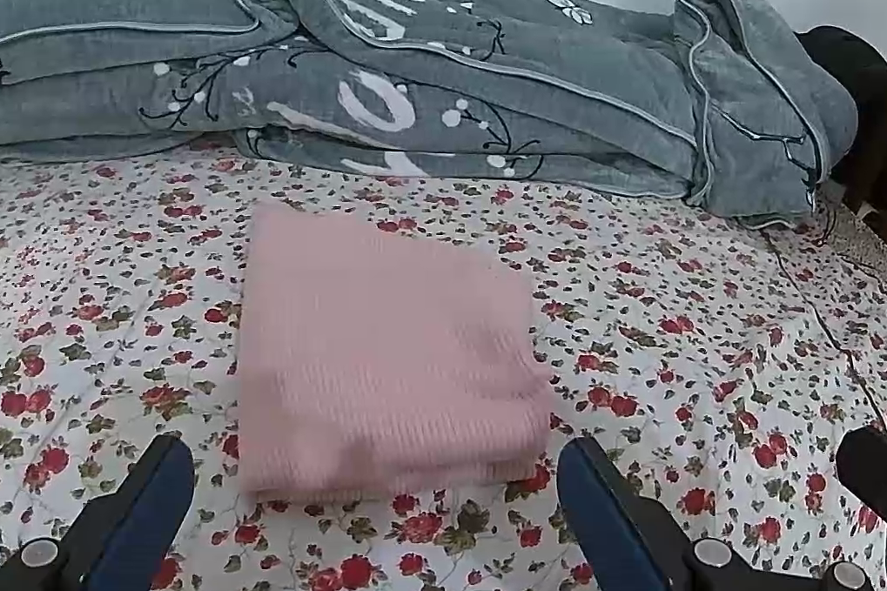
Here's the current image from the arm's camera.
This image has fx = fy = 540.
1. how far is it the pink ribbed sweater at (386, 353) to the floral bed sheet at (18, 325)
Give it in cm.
Around 30.9 cm, point to point.
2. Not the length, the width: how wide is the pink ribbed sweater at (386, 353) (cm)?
It's about 18.2 cm across.
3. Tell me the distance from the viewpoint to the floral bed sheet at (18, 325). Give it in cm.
Roughly 37.6 cm from the viewpoint.
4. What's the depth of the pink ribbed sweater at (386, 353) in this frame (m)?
0.319 m or so.
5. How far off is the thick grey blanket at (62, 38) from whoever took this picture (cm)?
I'd estimate 49.9 cm.
